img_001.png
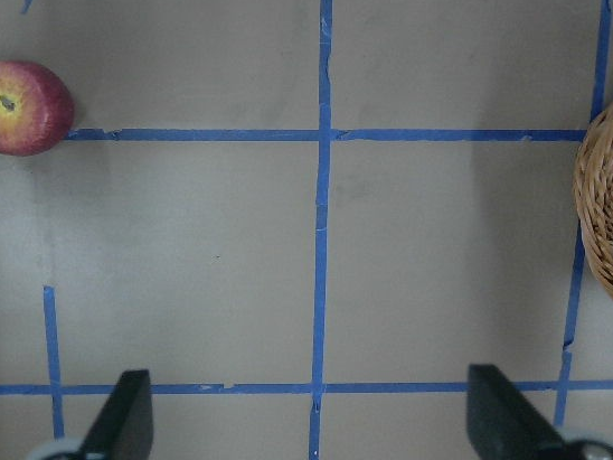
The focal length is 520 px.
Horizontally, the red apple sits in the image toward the left.
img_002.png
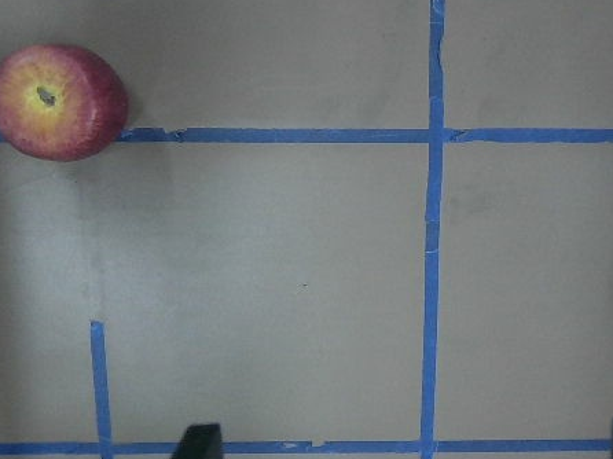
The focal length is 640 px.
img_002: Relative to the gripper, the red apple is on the left.
